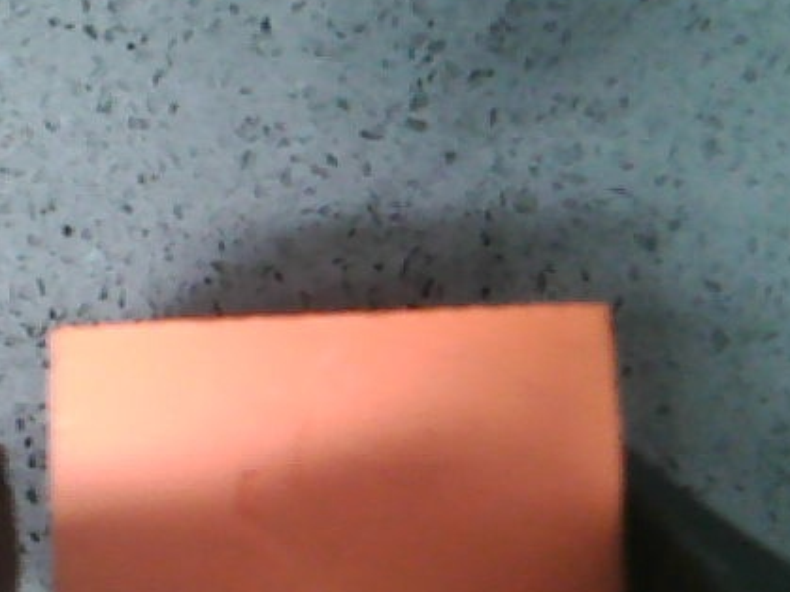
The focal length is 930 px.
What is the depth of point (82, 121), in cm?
16.1
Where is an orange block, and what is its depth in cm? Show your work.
Pixel: (330, 519)
Edge pixels: (52, 527), (620, 514)
Apparent size = √((620 − 52)² + (527 − 514)²) = 568 px
Actual size ≈ 5.8 cm
Depth = focal length × actual size / apparent size = 930 × 5.8 / 568 = 9.5 cm
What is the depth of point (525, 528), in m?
0.095
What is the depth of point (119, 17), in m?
0.164
